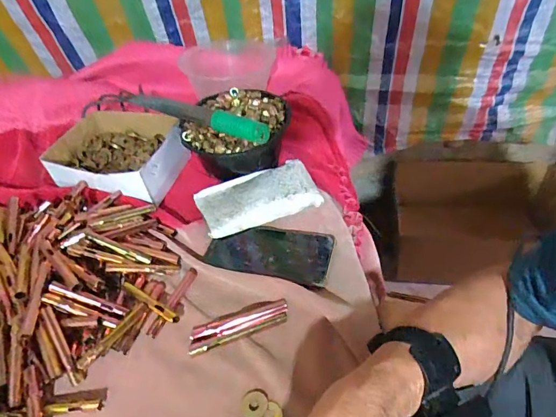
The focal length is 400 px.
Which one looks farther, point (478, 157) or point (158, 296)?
point (478, 157)

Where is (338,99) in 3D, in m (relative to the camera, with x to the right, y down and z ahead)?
(0.126, -0.227, 0.829)

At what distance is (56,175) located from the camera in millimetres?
568

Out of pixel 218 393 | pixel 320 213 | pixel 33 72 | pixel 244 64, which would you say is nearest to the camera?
pixel 218 393

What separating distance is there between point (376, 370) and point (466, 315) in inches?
4.29

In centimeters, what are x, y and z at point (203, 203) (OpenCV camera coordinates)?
(-10.2, -0.7, 54.5)

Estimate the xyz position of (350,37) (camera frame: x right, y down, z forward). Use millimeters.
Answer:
(150, -354, 826)

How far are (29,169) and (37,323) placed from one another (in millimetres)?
349

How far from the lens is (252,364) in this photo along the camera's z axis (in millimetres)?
392

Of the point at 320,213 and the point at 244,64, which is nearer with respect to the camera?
the point at 320,213

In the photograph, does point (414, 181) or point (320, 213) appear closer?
point (320, 213)

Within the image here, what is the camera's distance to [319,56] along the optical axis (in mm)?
791

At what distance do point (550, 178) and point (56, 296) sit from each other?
1199mm

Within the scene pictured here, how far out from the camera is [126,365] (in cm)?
40.8

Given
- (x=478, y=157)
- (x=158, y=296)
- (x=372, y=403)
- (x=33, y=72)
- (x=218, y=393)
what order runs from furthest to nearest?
(x=478, y=157) > (x=33, y=72) > (x=158, y=296) > (x=218, y=393) > (x=372, y=403)

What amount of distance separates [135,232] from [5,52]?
55.2cm

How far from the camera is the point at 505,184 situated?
1142 millimetres

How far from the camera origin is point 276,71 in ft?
2.432

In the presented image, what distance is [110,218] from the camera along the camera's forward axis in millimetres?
515

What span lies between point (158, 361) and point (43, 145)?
0.493m

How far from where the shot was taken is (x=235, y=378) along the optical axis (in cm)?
38.4

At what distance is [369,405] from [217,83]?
1.756ft

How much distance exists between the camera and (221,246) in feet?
1.646
